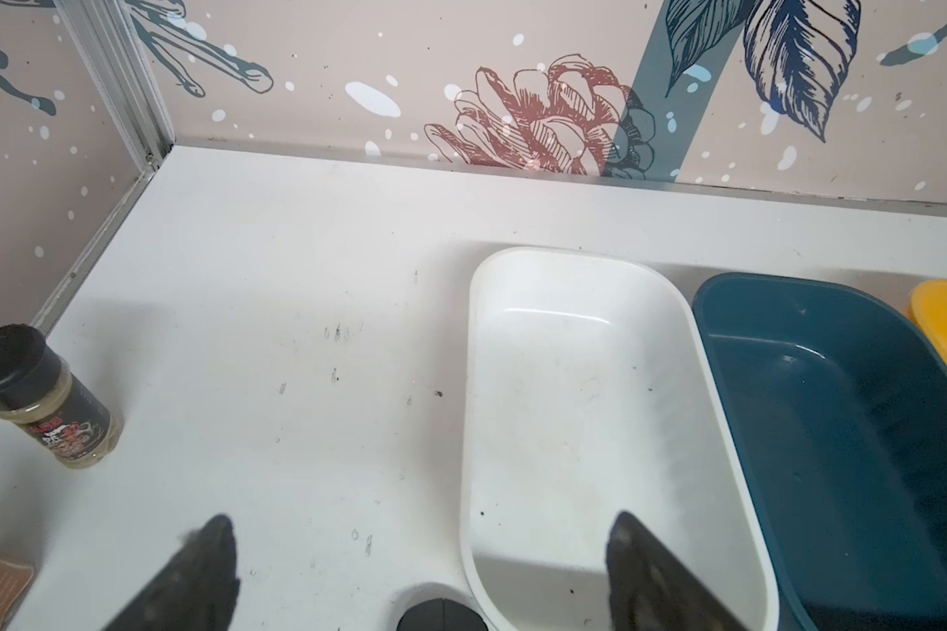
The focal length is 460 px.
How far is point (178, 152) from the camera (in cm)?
52.5
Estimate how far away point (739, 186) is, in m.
0.56
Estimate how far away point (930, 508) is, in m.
0.31
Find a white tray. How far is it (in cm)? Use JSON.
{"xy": [595, 434], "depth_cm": 33.9}
